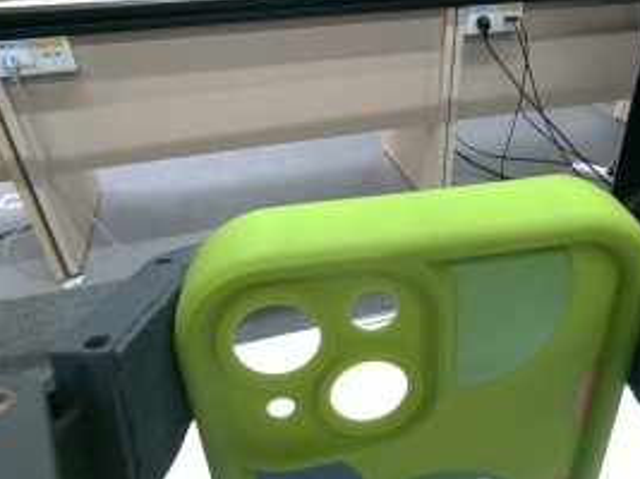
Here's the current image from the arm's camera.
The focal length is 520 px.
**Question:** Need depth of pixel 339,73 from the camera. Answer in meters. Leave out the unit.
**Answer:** 1.48

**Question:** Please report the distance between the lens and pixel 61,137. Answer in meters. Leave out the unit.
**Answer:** 1.43

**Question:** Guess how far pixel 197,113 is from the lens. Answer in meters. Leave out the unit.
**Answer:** 1.47

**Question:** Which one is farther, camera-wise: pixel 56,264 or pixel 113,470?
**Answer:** pixel 56,264

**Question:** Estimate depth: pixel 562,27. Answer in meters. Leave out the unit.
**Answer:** 1.50

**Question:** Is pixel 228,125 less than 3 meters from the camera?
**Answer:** yep

